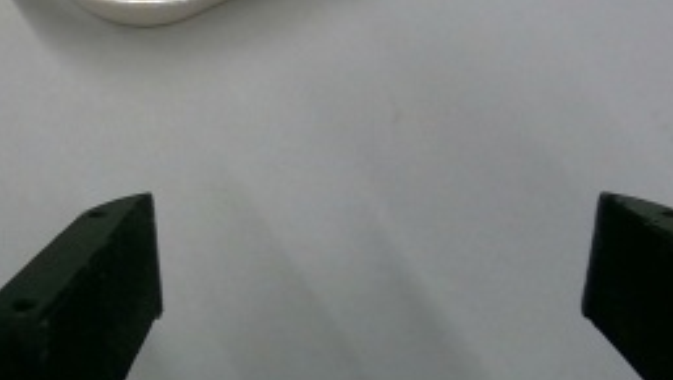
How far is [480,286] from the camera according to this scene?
145mm

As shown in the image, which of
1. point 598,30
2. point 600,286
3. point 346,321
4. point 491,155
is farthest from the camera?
point 598,30

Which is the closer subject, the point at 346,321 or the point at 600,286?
the point at 600,286

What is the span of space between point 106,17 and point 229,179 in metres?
0.050

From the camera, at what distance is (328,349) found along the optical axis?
129 mm

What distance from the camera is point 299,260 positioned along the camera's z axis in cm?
13.5

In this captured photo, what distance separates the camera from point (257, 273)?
0.430 feet

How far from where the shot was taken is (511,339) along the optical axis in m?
0.142

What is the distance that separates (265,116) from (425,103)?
46 millimetres

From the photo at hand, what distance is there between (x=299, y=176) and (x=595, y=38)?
113mm

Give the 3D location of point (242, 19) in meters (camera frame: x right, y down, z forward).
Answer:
(-0.026, -0.046, 0.154)

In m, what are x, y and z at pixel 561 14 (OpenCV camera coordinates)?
(0.073, -0.057, 0.186)

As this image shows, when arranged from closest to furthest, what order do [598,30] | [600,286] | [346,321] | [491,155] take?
[600,286] → [346,321] → [491,155] → [598,30]

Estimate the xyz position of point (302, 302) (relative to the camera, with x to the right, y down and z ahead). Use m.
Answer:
(-0.008, 0.026, 0.132)

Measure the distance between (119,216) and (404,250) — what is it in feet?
0.255

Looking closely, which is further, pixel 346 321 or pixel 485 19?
pixel 485 19

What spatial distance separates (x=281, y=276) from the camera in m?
0.132

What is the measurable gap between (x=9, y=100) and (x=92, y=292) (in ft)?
0.267

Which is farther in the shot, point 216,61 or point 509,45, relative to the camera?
point 509,45

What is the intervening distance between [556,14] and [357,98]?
0.260 feet

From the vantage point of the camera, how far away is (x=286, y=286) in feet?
0.433

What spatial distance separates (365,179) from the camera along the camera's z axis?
5.78 inches

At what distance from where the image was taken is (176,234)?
0.129 meters
